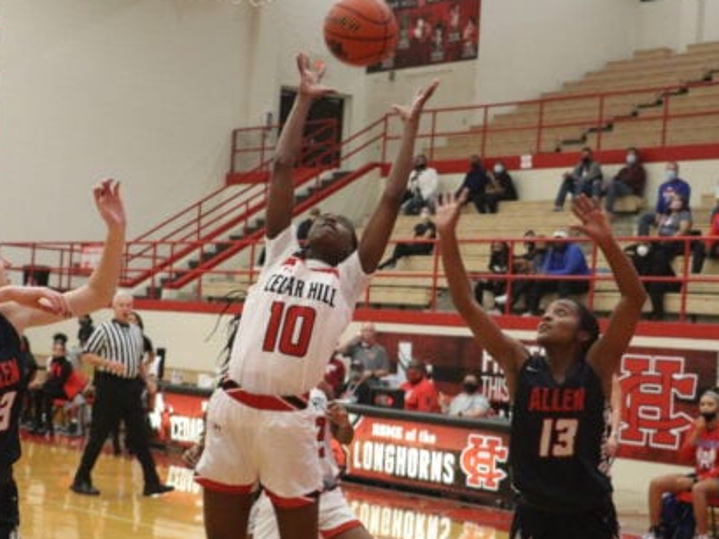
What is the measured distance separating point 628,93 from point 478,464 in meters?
11.2

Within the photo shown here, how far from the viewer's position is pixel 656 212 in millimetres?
19711

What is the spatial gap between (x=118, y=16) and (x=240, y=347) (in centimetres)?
2435

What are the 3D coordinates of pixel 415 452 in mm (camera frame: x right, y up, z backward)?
(593, -1936, -14746)

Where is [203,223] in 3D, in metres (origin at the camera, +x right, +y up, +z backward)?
(-3.29, 0.98, -29.56)

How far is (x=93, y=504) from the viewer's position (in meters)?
12.9

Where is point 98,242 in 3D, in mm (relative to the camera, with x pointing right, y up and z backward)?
(-5131, 532, -27536)

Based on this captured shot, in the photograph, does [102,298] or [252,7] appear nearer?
[102,298]

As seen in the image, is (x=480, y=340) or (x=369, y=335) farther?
(x=369, y=335)

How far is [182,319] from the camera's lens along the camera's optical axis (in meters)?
23.5

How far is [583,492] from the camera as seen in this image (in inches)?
206

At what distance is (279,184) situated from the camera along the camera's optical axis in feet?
18.9

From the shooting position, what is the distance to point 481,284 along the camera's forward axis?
1933 cm

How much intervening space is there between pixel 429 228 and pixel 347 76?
9598mm

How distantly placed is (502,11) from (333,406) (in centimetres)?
2277

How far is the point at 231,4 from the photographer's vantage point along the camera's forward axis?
1175 inches

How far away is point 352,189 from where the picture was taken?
91.2 ft

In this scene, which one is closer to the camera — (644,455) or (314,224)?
(314,224)

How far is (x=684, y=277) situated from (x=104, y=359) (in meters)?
6.44

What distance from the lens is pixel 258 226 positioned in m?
28.0

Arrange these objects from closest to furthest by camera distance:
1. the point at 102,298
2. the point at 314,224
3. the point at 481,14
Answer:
1. the point at 102,298
2. the point at 314,224
3. the point at 481,14

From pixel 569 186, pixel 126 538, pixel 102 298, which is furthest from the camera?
pixel 569 186

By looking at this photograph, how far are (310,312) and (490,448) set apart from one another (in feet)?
28.9
